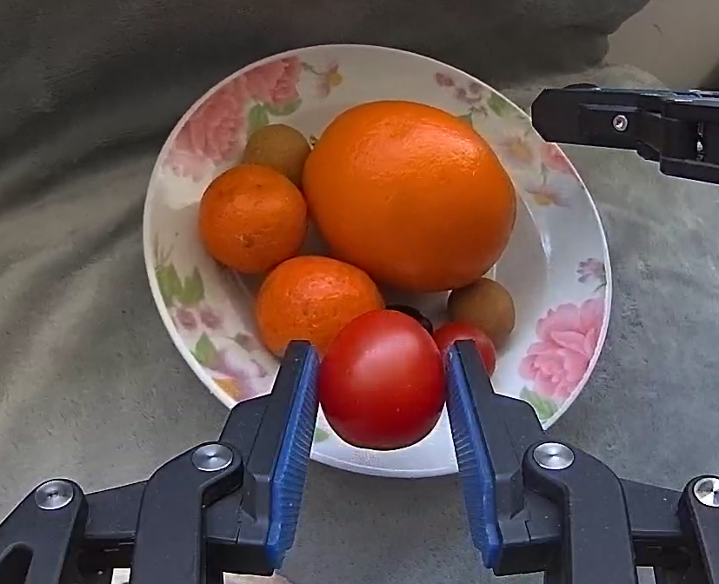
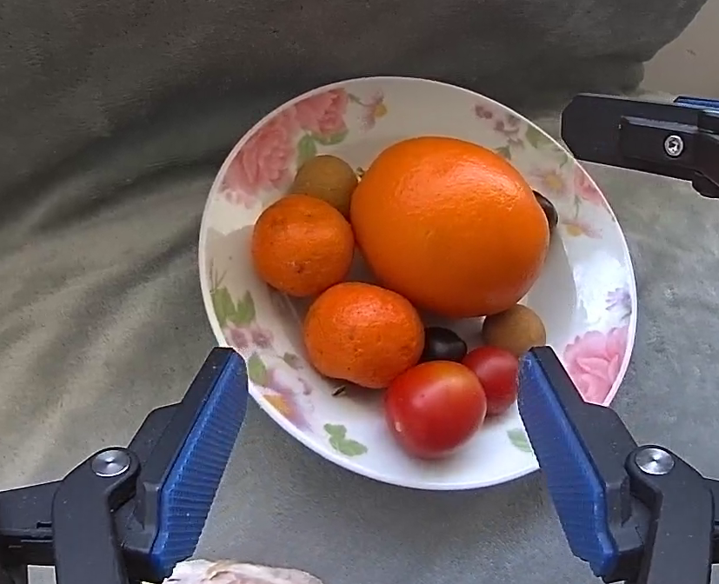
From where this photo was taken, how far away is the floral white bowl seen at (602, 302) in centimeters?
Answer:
21.2
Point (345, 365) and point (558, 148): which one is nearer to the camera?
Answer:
point (345, 365)
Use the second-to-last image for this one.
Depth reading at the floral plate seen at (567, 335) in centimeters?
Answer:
19.2
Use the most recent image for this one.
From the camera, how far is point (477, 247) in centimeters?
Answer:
17.6
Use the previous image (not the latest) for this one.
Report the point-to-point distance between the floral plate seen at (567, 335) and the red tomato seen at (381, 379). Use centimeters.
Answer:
11.1
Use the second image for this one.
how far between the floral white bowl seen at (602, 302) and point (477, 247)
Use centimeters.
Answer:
7.7
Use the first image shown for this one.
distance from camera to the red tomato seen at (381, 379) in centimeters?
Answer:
11.0
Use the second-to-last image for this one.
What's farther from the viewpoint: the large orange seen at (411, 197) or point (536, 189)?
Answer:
point (536, 189)
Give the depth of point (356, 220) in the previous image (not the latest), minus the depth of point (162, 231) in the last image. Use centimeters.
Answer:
-4.8
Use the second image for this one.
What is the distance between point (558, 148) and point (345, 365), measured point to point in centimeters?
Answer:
14.8
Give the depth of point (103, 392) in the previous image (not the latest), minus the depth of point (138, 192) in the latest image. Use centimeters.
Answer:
-6.0
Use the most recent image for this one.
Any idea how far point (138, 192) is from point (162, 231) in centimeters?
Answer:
3.2
